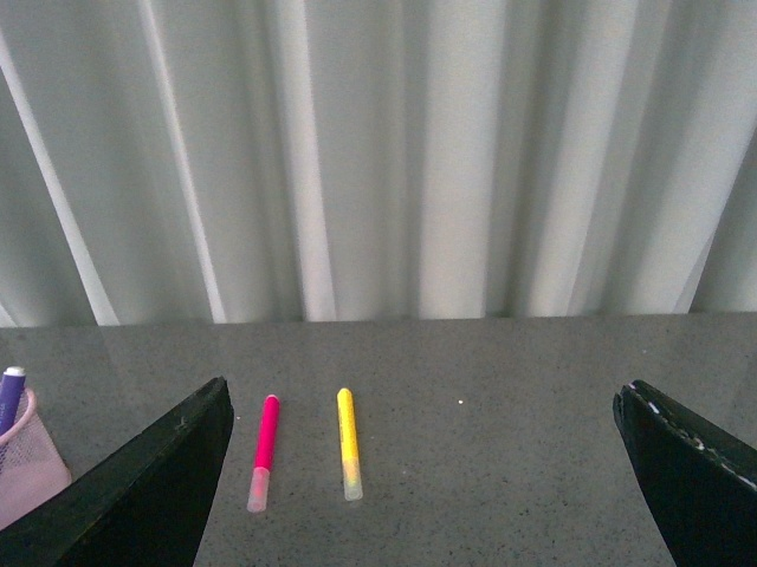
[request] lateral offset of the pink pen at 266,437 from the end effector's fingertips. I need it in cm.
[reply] Should be 11.9 centimeters to the left.
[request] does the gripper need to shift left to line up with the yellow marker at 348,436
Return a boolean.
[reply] true
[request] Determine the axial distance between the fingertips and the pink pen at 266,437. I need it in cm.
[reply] The pink pen at 266,437: 25.0 centimeters.
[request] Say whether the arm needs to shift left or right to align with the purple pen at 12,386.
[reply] I'd say left.
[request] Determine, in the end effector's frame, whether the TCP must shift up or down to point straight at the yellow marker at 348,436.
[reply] Move down.
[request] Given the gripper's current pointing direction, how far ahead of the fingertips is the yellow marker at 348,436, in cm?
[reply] 25.1 centimeters along the approach axis.
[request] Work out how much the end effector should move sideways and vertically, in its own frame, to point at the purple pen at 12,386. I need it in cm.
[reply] Move 29.3 centimeters to the left and 17.8 centimeters down.
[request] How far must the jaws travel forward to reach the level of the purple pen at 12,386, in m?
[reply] Looks like 0.199 meters.
